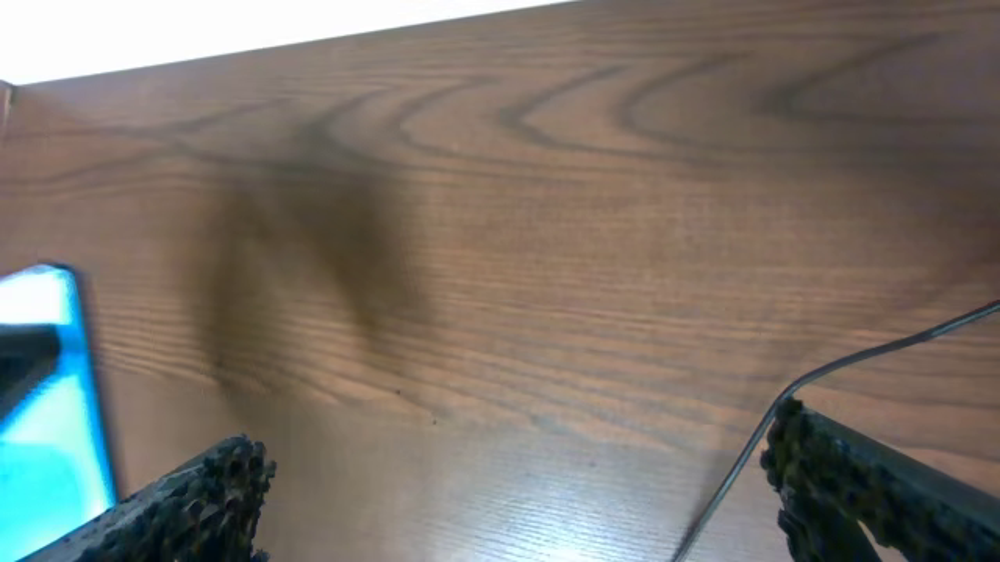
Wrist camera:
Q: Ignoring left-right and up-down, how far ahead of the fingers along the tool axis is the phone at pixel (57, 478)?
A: 7.6cm
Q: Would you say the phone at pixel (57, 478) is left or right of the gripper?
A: Left
